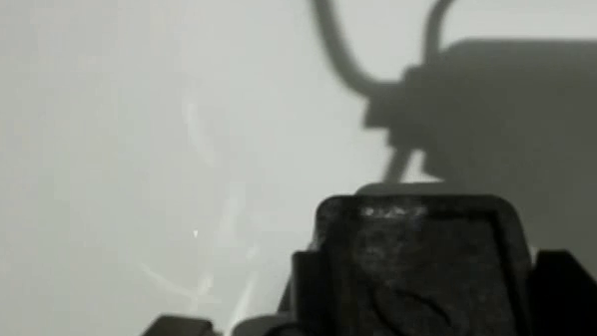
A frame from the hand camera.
point (420, 270)/point (492, 105) farther from lens: point (492, 105)
closer one (point (104, 147), point (515, 111)): point (104, 147)
sensor-to-point (345, 295) distance: 153 mm
distance point (345, 295) to point (104, 147): 199 mm
Euclidean distance point (420, 270) to point (388, 11): 256 mm
point (388, 11) depth: 392 mm
point (360, 47) camera depth: 385 mm
